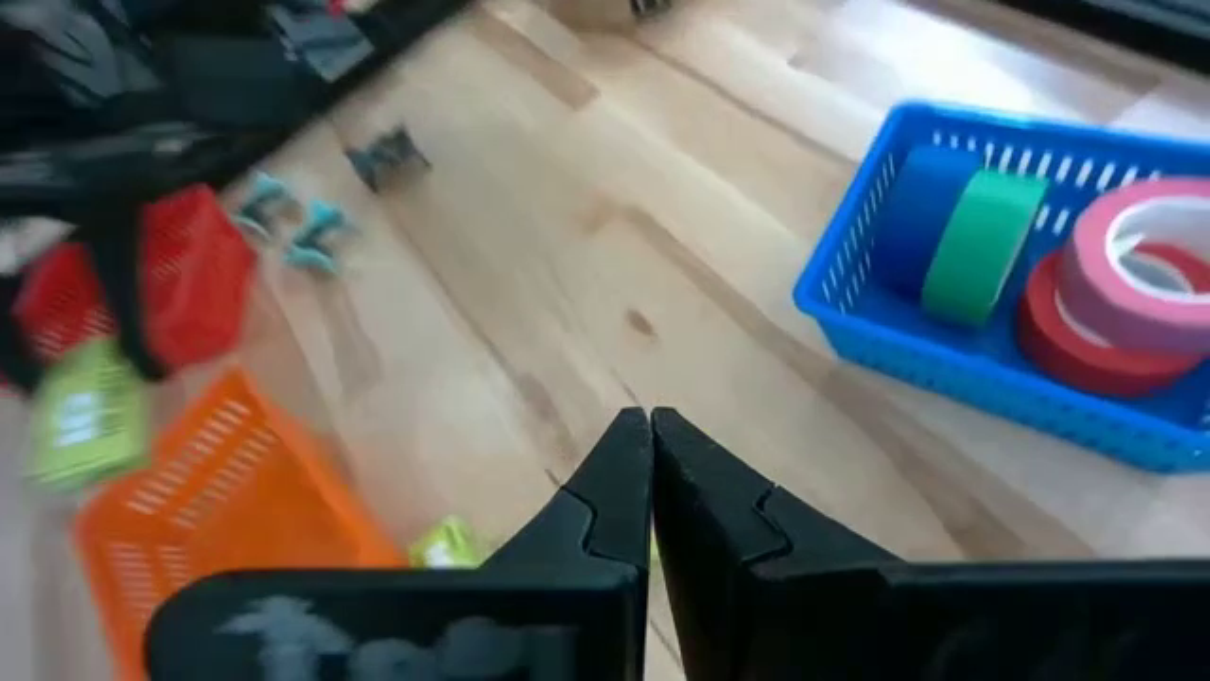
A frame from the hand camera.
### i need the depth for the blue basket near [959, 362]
Close to 0.211 m.

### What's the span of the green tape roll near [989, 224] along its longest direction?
I make the green tape roll near [989, 224] about 0.059 m.

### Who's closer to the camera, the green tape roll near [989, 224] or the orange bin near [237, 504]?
It's the green tape roll.

